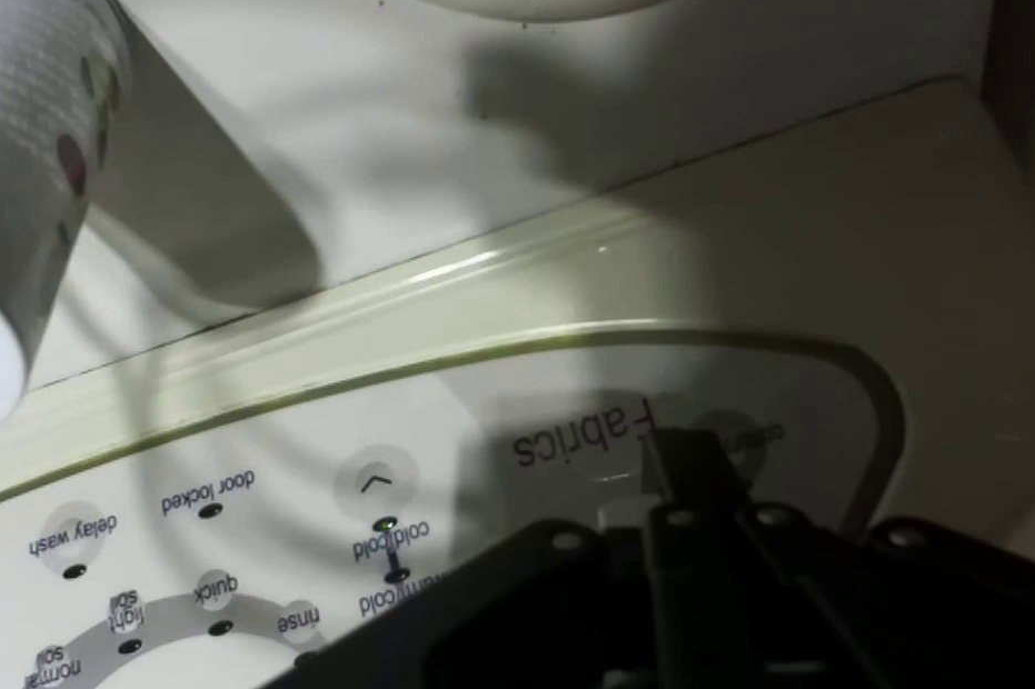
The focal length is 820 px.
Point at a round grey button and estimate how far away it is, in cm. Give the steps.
Location: (377, 477)
Endpoints: (335, 495), (417, 469)
Apparent size = √((417 - 335)² + (495 - 469)²) = 86 px
Physical size ≈ 2.1 cm
Depth = focal length × physical size / apparent size = 820 × 2.1 / 86 = 20.0 cm
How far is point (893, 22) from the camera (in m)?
0.19
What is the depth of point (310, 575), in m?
0.19
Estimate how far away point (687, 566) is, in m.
0.11
